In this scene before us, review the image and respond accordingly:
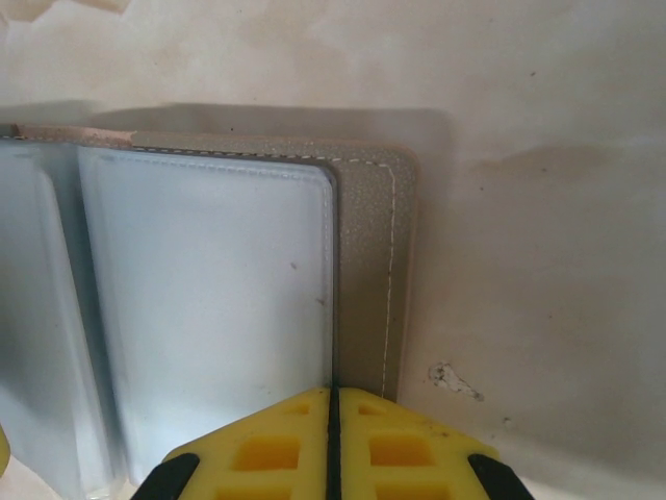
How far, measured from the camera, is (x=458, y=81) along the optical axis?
6.9 cm

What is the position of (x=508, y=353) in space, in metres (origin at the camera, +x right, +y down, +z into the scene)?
(0.035, 0.020, 0.080)

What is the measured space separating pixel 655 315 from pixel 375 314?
49 millimetres

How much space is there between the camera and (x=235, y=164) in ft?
0.264

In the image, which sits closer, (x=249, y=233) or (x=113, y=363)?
(x=249, y=233)

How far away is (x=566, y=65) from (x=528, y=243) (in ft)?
0.096

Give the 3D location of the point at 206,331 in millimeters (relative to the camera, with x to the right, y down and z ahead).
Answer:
(-29, 18, 94)

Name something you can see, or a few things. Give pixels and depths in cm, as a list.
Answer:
- beige marbled desk (541,260): 7.3 cm

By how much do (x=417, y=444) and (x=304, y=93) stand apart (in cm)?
6.7

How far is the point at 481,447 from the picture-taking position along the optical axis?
6.5 cm

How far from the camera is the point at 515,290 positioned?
0.076 metres

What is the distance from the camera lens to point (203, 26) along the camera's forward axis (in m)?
0.081

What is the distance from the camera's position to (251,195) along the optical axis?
0.264 feet

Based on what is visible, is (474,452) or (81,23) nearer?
(474,452)

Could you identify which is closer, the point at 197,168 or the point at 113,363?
the point at 197,168

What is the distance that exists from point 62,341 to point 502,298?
102 millimetres

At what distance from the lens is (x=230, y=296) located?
8.9 cm

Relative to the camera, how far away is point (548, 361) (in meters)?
0.078
